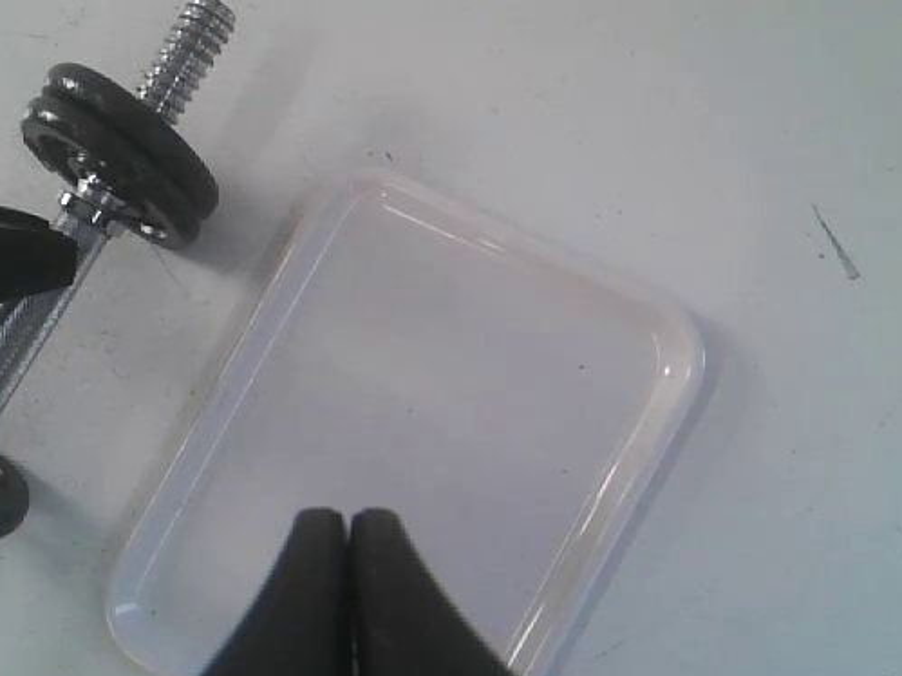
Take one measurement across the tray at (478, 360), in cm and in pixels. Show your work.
True span: about 20.6 cm
Opposite edges: (216, 382), (592, 587)
Apparent span = sqrt((592 - 216)^2 + (587 - 382)^2) = 428 px
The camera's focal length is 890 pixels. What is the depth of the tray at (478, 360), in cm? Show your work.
Depth = focal length * true span / apparent span = 890 * 20.6 / 428 = 42.8 cm
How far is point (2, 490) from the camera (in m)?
0.434
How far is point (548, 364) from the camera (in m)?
0.426
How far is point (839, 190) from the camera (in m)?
0.418
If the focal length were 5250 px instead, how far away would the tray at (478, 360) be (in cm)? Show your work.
Depth = focal length * true span / apparent span = 5250 * 20.6 / 428 = 252.7 cm
